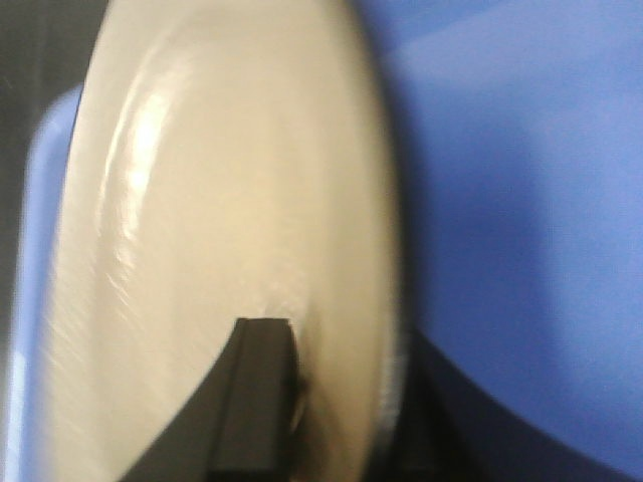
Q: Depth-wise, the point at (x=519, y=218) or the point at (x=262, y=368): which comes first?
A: The point at (x=262, y=368).
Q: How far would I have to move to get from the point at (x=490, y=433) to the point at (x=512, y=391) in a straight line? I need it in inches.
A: 4.9 inches.
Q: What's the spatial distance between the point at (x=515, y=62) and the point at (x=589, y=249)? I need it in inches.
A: 2.9 inches.
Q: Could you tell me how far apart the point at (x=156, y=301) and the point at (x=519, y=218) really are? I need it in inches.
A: 5.3 inches.
